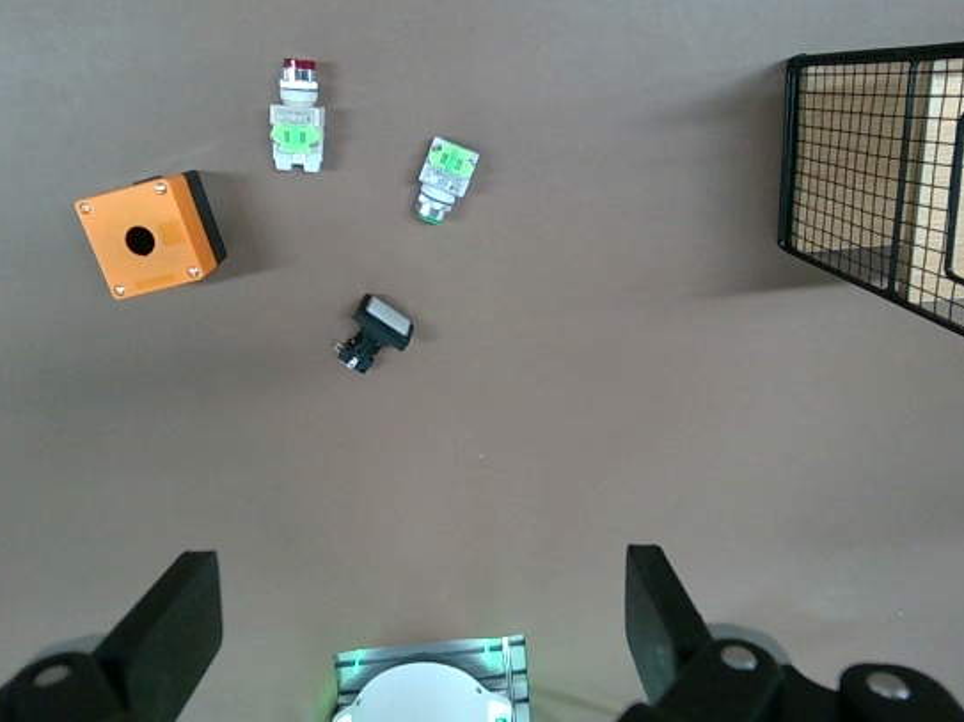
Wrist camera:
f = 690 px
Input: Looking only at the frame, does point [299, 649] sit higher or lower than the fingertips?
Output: lower
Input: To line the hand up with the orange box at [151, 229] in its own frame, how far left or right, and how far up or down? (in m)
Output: left by 0.223 / up by 0.087
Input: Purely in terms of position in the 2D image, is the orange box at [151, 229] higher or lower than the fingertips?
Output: higher
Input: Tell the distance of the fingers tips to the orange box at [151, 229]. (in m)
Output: 0.419
